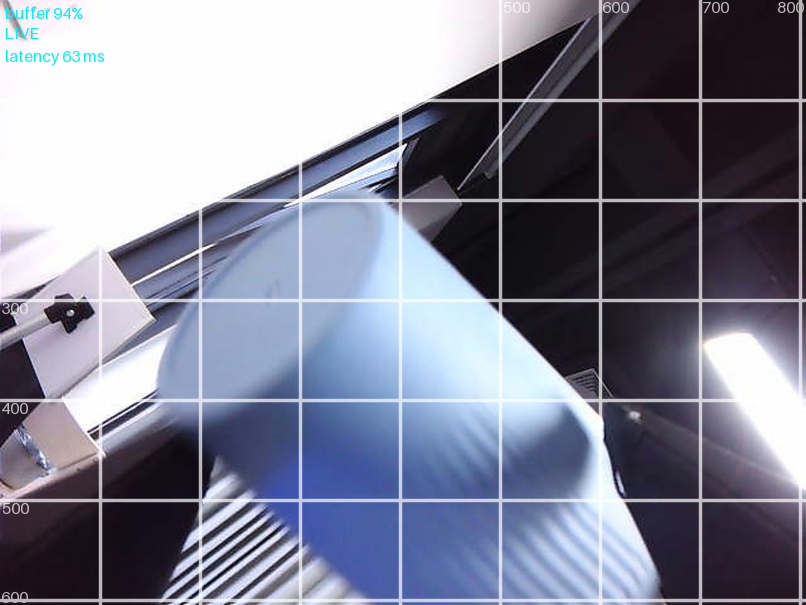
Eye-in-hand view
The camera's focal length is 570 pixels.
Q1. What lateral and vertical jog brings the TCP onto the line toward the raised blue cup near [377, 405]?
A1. Left by 6 millimeters, up by 18 millimeters

